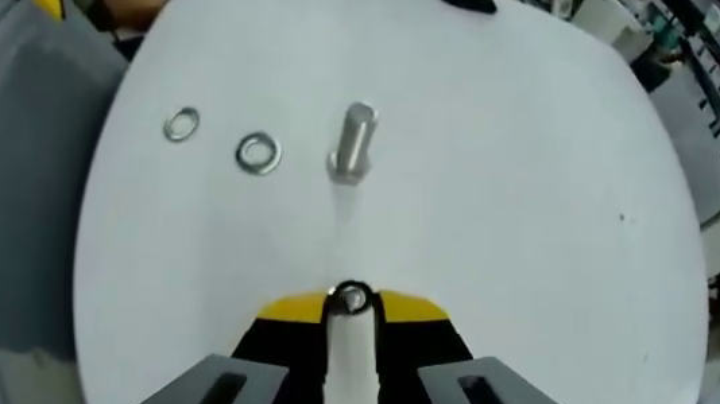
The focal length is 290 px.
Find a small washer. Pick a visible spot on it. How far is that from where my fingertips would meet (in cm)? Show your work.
Where the fingertips would meet: at (350, 299), depth ≈ 12.5 cm
Small washer: at (262, 140), depth ≈ 22.1 cm
Ahead = object depth − fingertip depth = 22.1 − 12.5 = 9.6 cm
Right of the fingertips ≈ -6.8 cm
Down from the fingertips ≈ -8.4 cm
Straight-line distance = √(ahead² + right² + down²) = √(9.6² + (-6.8)² + (-8.4)²) = 14.5 cm
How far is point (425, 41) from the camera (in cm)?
31.4
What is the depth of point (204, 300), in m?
0.160
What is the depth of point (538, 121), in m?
0.279
